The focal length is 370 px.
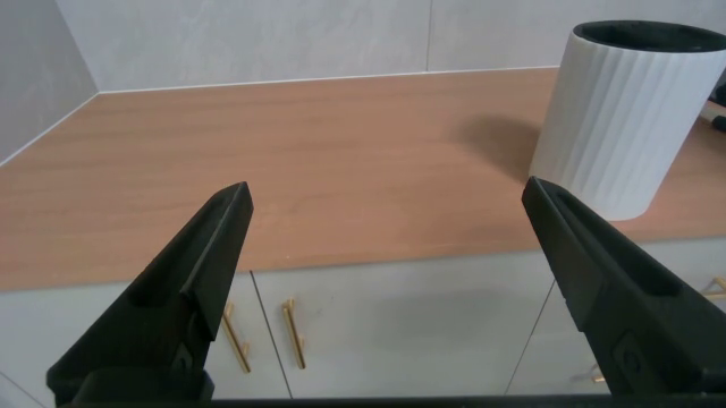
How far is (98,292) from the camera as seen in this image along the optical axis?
415 mm

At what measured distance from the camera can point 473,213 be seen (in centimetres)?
46.7

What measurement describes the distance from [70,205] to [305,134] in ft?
1.193

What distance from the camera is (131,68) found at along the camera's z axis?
0.836 metres

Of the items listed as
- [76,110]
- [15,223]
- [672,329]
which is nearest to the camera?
[672,329]

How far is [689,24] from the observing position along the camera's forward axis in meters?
0.894

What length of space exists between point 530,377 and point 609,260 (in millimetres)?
751

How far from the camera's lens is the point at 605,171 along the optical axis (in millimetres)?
420

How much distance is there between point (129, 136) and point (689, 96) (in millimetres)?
816

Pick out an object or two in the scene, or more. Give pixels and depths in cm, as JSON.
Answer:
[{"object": "holder", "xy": [626, 113], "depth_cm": 37.9}]

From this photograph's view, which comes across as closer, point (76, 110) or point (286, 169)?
point (286, 169)

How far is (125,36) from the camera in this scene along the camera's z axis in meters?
0.796

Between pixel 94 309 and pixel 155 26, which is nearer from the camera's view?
pixel 94 309

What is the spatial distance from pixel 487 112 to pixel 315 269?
491 millimetres

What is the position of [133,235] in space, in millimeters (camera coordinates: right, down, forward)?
(-281, 34, 450)

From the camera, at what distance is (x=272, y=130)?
26.40 inches

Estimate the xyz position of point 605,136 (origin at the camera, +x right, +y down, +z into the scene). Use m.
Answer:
(0.269, -0.078, 0.401)

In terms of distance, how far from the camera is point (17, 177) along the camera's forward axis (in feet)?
1.861
